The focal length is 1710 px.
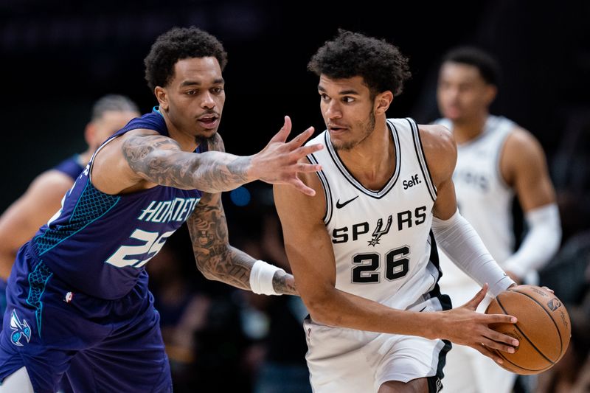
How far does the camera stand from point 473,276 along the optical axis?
8.48 metres

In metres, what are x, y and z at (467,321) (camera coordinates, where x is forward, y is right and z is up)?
(7.11, 0.72, -0.52)

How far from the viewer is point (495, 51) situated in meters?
18.2

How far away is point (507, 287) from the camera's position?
8.20 metres

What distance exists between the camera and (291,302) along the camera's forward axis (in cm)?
1471

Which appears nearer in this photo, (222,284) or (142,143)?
(142,143)

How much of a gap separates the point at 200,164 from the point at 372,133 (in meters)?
1.28

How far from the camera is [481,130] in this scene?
41.0 ft

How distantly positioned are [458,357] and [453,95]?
2.45 meters

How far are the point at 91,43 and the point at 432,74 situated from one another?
4.86 m

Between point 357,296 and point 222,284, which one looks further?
point 222,284

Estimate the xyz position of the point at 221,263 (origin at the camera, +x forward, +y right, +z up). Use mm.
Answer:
(8883, -382, -349)

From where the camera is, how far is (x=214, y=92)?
8.05m

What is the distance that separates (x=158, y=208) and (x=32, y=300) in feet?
2.35

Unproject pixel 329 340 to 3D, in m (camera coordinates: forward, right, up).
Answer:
(8.21, 0.16, -0.69)

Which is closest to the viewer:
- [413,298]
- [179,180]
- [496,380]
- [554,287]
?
[179,180]

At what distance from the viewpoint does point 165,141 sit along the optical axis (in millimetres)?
7406

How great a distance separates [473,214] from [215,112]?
4328 millimetres

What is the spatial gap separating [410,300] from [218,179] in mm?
1806

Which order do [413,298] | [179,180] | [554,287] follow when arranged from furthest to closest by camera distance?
[554,287], [413,298], [179,180]

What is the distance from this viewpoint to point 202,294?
54.8 ft

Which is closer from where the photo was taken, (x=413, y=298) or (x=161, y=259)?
(x=413, y=298)

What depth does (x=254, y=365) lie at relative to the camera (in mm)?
15758
